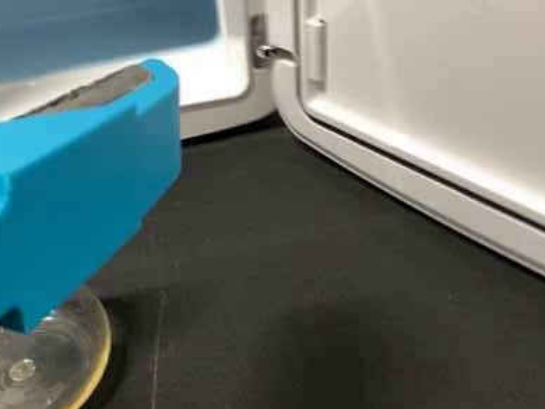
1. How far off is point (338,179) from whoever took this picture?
approximately 35.8 cm
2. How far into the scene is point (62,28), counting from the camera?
approximately 50.7 cm
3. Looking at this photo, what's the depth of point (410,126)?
approximately 30.8 cm
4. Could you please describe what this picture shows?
A blue gripper part with a clear suction cup beneath it is on the left, above a dark surface, with a white hinged appliance-like box standing open behind it.
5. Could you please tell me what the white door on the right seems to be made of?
It seems to be made of plastic.
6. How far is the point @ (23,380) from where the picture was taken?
approximately 24.3 cm
